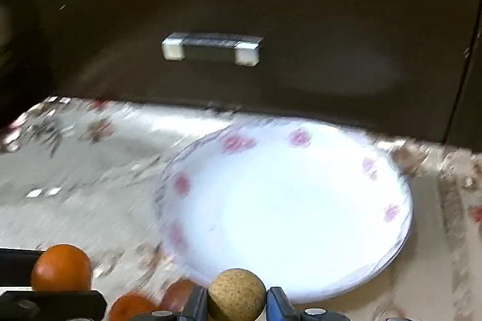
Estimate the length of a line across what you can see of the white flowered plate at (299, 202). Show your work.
Physical size ≈ 18.0 cm
Opposite edges: (159, 183), (408, 232)
Size in pixels = √((408 − 159)² + (232 − 183)²) = 254 px
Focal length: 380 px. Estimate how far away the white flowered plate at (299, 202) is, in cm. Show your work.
Distance = focal length × physical size / size in pixels = 380 × 18.0 / 254 = 26.9 cm
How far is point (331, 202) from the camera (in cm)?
29.1
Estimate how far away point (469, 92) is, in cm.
28.0
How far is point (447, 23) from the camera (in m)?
0.250
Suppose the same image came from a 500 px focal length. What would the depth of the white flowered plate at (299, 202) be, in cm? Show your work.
Distance = focal length × physical size / size in pixels = 500 × 18.0 / 254 = 35.4 cm
